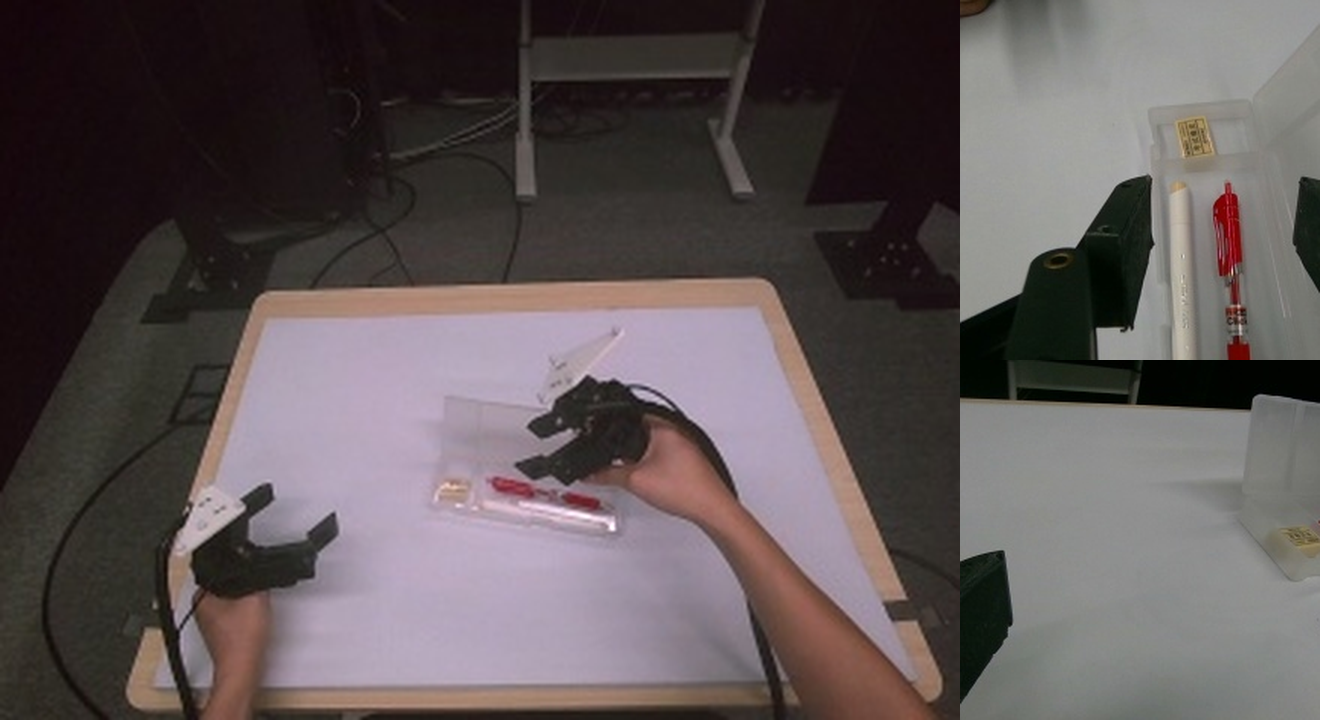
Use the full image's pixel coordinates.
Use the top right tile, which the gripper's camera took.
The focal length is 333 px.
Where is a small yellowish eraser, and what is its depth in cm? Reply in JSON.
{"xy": [1193, 136], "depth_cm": 22.4}
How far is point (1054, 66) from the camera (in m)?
0.270
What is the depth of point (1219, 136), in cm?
24.0
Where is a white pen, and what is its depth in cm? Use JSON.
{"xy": [1182, 261], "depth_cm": 19.8}
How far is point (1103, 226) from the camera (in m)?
0.075
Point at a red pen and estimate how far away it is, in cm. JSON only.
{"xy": [1234, 252], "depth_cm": 19.4}
